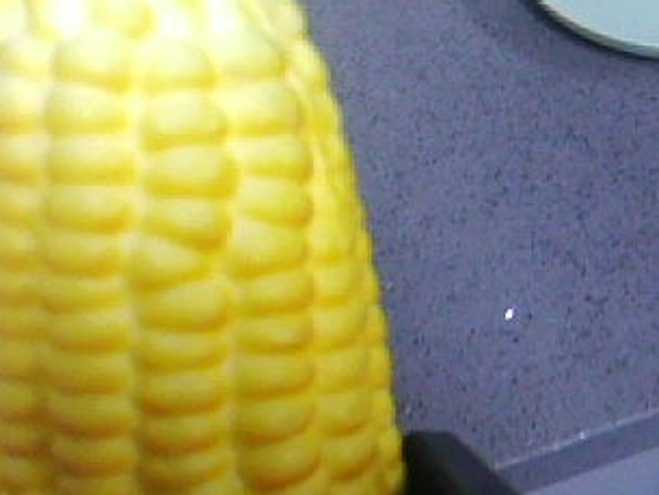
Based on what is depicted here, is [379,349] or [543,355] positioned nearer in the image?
[379,349]

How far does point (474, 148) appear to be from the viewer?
586 millimetres

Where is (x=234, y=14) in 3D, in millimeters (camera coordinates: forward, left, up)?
(93, 8, 21)

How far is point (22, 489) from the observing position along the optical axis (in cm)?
9.5

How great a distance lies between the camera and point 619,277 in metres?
0.532

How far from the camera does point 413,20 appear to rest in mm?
645

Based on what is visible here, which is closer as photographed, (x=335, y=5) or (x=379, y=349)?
(x=379, y=349)

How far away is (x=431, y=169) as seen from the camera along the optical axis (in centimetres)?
58.0

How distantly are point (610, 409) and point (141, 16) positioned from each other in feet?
1.444

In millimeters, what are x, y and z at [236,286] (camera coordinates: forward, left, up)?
(90, 8, -3)

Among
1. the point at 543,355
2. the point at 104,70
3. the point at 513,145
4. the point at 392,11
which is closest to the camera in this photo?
the point at 104,70

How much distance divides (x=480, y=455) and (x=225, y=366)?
1.356ft

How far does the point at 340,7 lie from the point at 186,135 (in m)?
0.588

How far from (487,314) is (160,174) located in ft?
1.478

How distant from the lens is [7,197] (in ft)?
0.292

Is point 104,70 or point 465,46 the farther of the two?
point 465,46

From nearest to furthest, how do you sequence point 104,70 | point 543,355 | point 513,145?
point 104,70, point 543,355, point 513,145

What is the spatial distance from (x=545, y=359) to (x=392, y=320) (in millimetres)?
73

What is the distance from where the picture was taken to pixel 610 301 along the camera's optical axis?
0.526 metres

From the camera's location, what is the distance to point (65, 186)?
0.087m

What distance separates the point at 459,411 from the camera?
50.1cm

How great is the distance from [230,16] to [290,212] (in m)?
0.018

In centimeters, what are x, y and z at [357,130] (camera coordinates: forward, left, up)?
(59.7, -1.5, 6.5)
